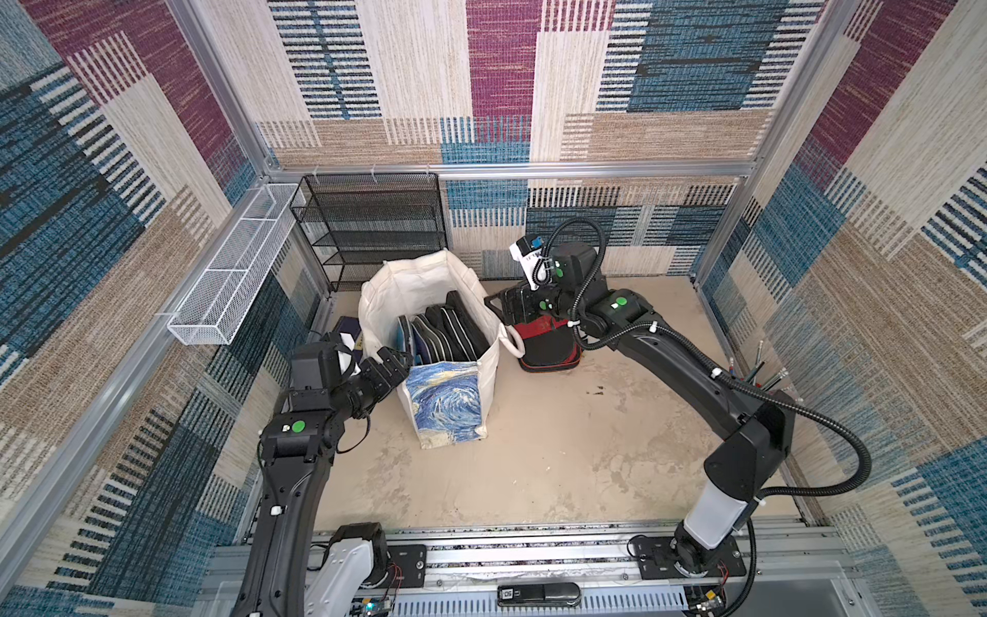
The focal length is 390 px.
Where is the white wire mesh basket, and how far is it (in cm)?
(218, 304), 72.5 cm
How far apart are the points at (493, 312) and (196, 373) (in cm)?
57.1
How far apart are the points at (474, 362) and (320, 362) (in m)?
0.267
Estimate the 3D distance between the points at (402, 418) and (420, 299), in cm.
29.8
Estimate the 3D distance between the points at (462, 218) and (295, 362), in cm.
69.3
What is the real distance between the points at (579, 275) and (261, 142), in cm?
81.7
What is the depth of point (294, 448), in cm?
46.9
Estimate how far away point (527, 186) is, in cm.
102.0
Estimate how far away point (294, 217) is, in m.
0.885
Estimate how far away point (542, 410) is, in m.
0.950
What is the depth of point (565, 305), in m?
0.631
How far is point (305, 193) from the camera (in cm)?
93.9
